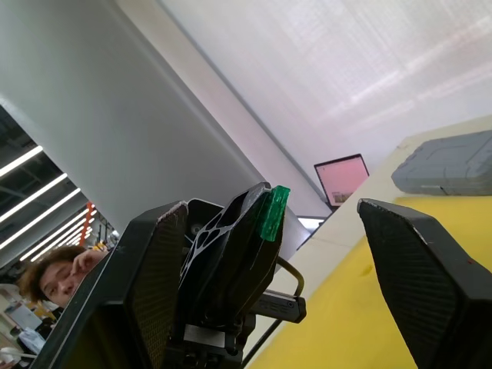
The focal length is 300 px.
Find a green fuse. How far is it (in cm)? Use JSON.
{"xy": [274, 212], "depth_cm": 10.8}
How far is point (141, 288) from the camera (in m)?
0.062
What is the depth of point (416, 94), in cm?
88.2
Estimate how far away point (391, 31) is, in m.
0.797
